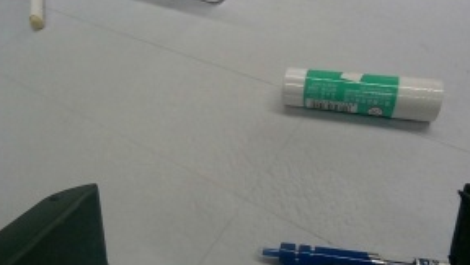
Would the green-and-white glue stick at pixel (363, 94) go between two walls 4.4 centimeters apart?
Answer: yes
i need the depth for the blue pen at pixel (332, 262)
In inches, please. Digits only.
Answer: 7.1
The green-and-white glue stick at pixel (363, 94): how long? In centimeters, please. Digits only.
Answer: 9.8
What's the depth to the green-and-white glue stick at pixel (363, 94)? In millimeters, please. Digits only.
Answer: 223
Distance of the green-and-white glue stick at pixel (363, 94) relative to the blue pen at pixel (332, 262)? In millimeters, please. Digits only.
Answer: 109
